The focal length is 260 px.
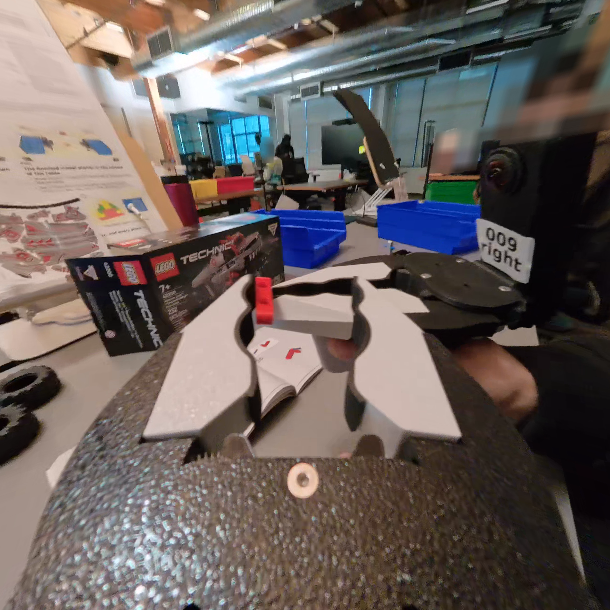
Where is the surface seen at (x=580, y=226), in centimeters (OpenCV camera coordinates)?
(91.3, -26.1, 84.8)

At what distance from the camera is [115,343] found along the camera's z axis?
1.142 ft

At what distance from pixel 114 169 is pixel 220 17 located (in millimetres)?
4926

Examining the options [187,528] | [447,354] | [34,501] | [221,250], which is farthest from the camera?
[221,250]

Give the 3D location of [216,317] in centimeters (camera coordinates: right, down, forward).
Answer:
(-3.5, 0.5, 10.1)

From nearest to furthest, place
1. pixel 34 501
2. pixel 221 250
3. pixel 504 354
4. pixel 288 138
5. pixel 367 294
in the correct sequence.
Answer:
pixel 367 294, pixel 504 354, pixel 34 501, pixel 221 250, pixel 288 138

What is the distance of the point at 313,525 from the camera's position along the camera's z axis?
44 millimetres

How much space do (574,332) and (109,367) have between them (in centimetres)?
136.3

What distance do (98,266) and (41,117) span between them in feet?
0.86

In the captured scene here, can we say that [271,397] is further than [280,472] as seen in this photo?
Yes

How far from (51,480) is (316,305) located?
0.27m

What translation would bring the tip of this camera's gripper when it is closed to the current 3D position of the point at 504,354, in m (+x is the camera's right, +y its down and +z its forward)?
(0.126, 0.046, 0.009)

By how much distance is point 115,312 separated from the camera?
1.078ft

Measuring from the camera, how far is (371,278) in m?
0.17

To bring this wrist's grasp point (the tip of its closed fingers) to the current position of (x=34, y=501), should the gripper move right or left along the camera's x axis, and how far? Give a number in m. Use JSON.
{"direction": "left", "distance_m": 0.212}

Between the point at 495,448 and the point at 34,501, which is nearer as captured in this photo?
the point at 495,448

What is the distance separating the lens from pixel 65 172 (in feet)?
1.21

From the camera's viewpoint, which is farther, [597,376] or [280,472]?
[597,376]

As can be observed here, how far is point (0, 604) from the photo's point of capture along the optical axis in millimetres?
154

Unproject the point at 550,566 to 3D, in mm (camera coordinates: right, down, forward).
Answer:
(41, 44, 43)

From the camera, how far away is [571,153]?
109 millimetres

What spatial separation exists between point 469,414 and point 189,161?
282.7 cm

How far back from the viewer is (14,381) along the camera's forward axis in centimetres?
28.9

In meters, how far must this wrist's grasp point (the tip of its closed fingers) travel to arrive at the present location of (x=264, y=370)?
0.17

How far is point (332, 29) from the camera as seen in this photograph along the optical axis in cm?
453.4

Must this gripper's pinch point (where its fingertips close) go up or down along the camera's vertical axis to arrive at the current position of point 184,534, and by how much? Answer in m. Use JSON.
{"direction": "down", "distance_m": 0.053}

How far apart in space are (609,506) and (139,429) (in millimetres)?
306
